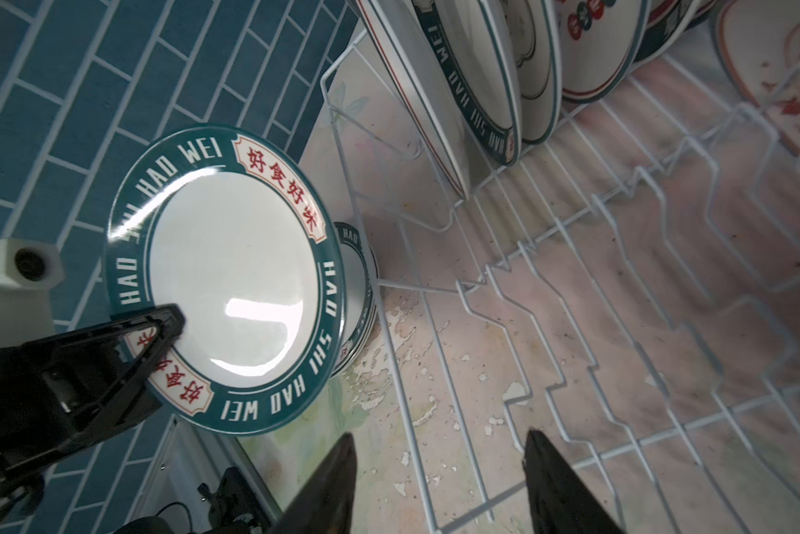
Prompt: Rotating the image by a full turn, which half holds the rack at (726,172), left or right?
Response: right

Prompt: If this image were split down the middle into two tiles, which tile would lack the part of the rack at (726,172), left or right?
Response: left

